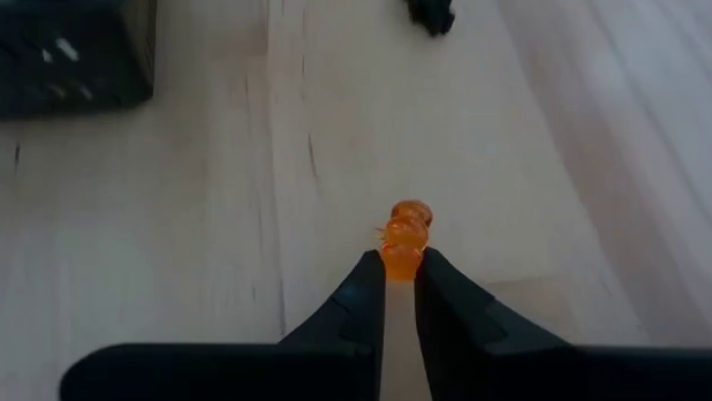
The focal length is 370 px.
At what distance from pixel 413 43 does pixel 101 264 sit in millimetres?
145

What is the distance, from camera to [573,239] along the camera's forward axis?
132 mm

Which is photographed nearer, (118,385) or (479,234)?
(118,385)

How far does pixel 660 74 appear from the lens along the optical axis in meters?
0.17

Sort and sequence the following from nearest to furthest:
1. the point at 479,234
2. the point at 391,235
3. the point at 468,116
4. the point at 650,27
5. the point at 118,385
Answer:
the point at 118,385, the point at 391,235, the point at 479,234, the point at 468,116, the point at 650,27

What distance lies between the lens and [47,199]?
12.2cm

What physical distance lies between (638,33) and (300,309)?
0.668 ft

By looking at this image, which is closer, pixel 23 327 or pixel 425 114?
pixel 23 327

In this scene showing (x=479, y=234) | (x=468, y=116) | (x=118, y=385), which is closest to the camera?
(x=118, y=385)

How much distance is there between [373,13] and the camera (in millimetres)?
171

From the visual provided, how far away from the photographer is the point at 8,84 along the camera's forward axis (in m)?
0.11

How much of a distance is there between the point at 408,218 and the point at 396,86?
71 mm

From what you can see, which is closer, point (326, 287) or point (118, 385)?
point (118, 385)

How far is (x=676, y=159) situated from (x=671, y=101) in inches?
1.23

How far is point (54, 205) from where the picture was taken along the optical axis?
122mm

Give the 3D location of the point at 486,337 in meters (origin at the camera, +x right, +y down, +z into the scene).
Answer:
(0.021, 0.022, 0.060)

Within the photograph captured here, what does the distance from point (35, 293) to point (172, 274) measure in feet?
0.13

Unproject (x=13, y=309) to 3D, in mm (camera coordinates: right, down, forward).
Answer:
(-99, 31, 108)

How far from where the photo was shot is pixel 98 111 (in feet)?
0.45

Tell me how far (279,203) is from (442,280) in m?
0.07

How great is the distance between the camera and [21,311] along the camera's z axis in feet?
0.35

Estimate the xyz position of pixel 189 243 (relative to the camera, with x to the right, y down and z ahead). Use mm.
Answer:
(-53, 14, 120)

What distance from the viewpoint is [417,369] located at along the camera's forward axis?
110mm
